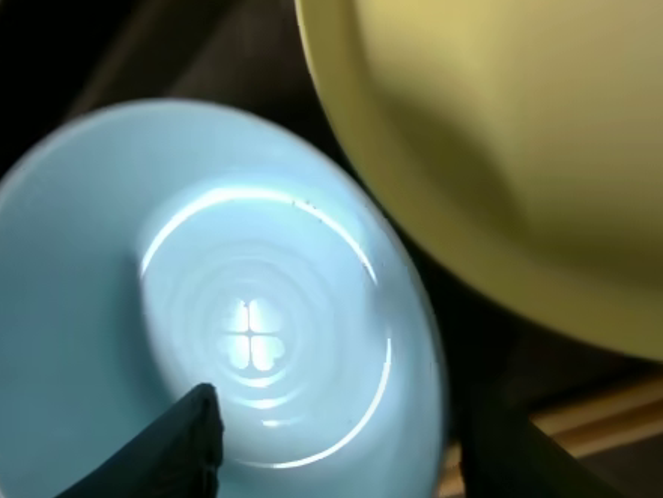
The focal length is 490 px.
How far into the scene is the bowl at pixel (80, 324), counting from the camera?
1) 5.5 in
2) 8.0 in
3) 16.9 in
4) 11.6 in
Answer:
1
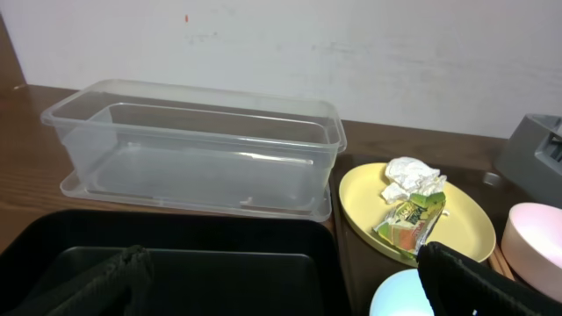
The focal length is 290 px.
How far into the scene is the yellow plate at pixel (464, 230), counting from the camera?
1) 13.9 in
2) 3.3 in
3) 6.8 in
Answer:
1
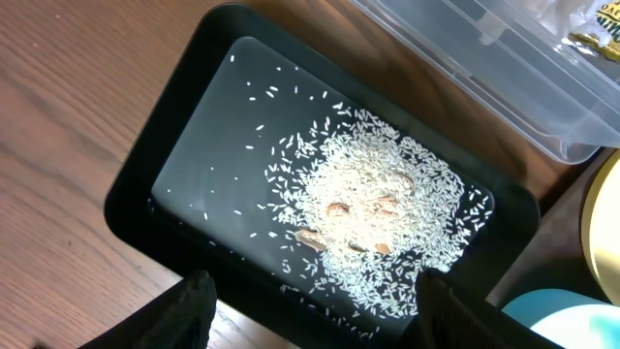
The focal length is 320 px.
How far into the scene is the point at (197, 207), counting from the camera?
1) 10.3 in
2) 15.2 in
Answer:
1
